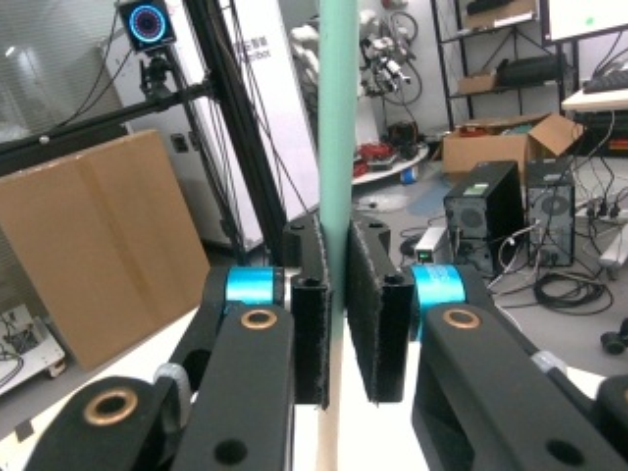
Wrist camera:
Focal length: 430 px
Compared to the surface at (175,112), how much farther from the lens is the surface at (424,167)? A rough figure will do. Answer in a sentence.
The depth gap between the surface at (175,112) and the farther surface at (424,167) is 3ft.
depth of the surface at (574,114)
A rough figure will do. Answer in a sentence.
The surface at (574,114) has a depth from the camera of 8ft.
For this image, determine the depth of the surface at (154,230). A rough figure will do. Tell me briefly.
The surface at (154,230) is at a depth of 6ft.
